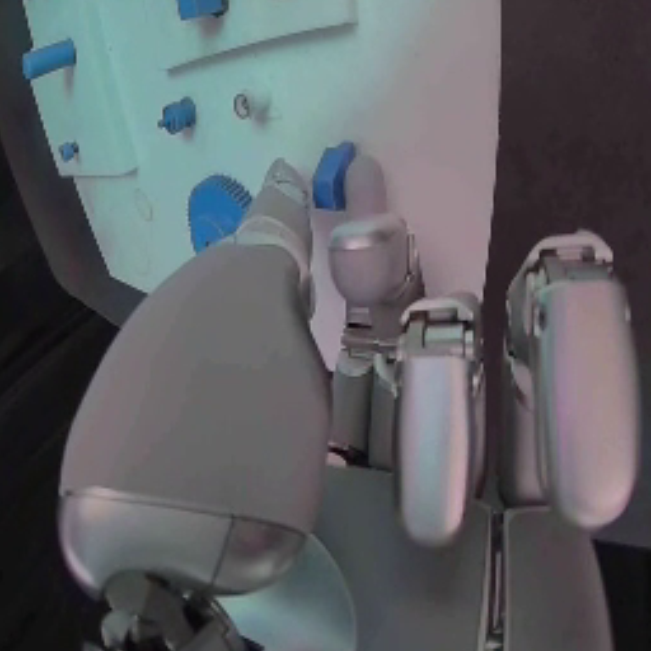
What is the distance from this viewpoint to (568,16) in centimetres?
8.1

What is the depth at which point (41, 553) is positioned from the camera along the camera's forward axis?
0.422m

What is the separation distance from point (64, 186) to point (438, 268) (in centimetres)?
40.4

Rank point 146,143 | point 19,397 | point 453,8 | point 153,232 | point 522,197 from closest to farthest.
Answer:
point 453,8 → point 522,197 → point 146,143 → point 153,232 → point 19,397

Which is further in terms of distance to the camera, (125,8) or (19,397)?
(19,397)

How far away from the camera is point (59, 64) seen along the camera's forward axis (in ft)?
0.544

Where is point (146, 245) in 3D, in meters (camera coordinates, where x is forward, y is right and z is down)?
(0.280, -0.160, -0.054)

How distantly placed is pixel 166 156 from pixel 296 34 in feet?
0.410

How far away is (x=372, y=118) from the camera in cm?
13.6

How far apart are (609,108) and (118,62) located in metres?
0.269

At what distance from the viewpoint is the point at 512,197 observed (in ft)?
0.420

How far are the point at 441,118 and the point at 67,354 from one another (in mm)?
979

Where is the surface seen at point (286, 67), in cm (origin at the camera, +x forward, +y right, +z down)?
(13.9, -1.8, -9.4)

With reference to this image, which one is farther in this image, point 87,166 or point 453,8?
point 87,166

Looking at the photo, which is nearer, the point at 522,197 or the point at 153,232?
the point at 522,197

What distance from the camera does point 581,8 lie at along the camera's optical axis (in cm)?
7.7

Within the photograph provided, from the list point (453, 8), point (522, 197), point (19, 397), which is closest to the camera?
point (453, 8)

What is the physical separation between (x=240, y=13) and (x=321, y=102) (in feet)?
0.164

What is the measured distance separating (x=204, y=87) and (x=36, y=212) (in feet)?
1.544

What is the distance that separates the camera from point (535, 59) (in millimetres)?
95

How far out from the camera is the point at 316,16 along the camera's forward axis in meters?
0.113

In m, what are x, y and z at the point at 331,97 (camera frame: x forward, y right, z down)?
(0.138, 0.003, -0.080)

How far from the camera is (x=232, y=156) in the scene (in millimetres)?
182
